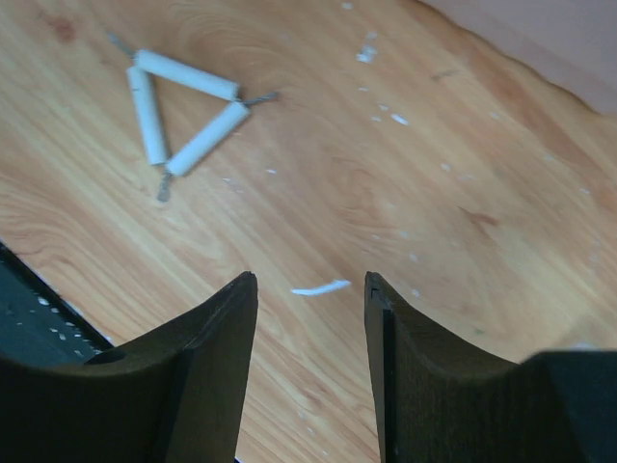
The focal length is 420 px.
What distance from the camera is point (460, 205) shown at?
235mm

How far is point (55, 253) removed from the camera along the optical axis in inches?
9.74

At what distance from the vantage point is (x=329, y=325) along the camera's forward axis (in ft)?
0.795

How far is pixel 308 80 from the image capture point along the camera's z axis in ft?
0.772

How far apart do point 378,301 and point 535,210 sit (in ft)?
0.555

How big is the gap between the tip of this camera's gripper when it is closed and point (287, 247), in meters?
0.093

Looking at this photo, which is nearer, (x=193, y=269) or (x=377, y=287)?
(x=377, y=287)

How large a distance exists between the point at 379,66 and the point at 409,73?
0.018 m

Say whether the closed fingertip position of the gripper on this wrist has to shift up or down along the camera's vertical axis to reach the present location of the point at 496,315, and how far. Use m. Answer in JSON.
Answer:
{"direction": "down", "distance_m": 0.031}

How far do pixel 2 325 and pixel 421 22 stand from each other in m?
0.300

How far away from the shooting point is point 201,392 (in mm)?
81

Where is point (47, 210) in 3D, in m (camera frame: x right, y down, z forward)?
(-0.151, -0.012, 0.246)

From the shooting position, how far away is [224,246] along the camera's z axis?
0.243 meters

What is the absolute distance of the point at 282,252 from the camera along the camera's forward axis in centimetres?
24.1

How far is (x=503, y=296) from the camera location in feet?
0.777

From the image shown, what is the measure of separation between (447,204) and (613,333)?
12.5cm

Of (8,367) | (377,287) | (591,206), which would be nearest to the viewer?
(8,367)

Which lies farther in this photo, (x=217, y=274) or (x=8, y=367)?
(x=217, y=274)

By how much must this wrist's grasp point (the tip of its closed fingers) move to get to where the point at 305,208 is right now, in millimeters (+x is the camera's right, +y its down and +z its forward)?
(-2, -32, 90)

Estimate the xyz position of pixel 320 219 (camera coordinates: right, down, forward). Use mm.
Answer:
(7, -7, 239)

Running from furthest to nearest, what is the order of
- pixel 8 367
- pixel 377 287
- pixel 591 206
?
1. pixel 591 206
2. pixel 377 287
3. pixel 8 367

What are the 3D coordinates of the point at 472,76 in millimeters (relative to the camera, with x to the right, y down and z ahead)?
(94, -88, 231)

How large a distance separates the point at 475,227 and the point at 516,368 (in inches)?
8.44

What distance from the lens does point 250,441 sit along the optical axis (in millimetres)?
248

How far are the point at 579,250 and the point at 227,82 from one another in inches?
8.76

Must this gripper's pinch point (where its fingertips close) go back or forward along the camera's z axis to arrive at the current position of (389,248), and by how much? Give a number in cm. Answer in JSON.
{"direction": "forward", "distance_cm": 8.9}
